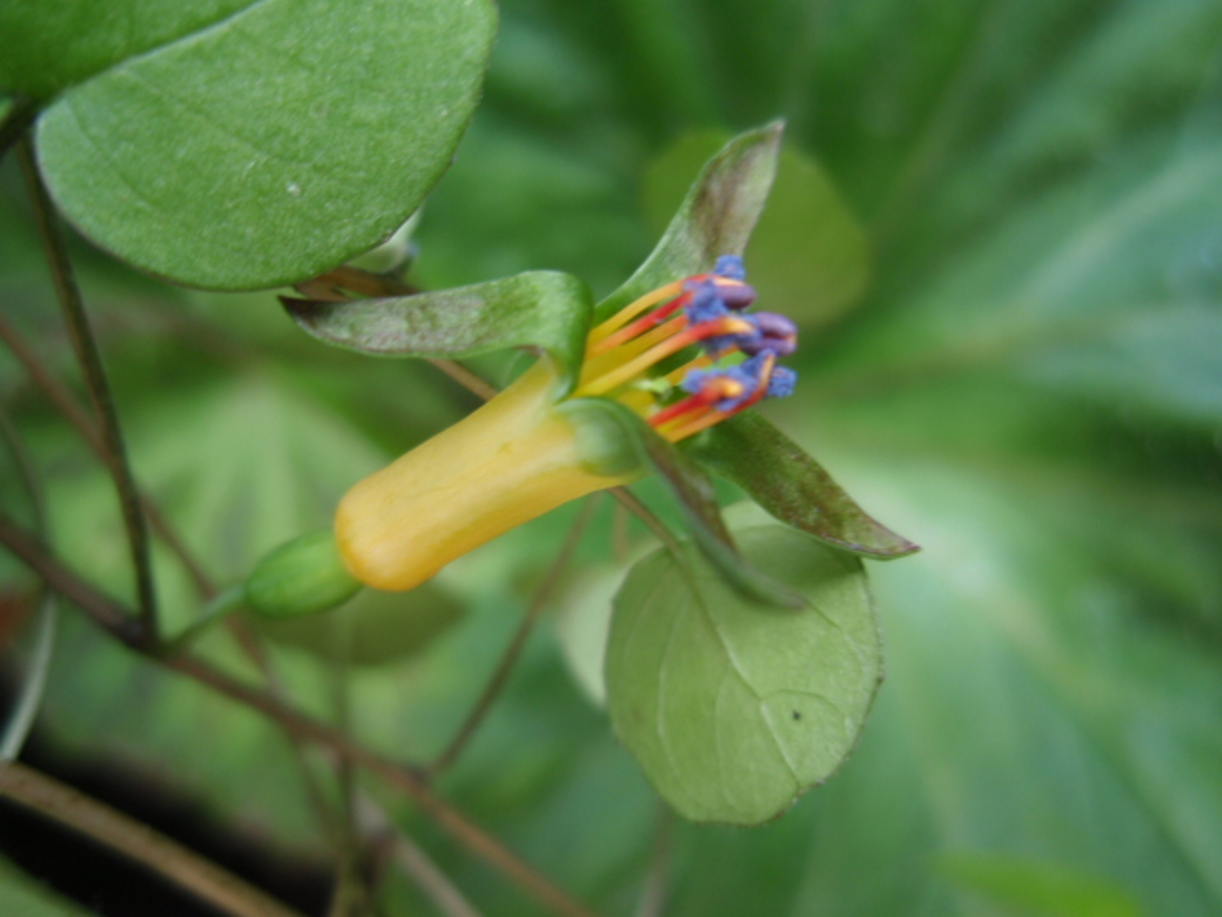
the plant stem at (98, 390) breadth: 0.1 centimetres.
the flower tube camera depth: 6.7 centimetres.
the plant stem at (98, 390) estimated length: 2.7 centimetres.
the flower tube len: 2.3 centimetres.
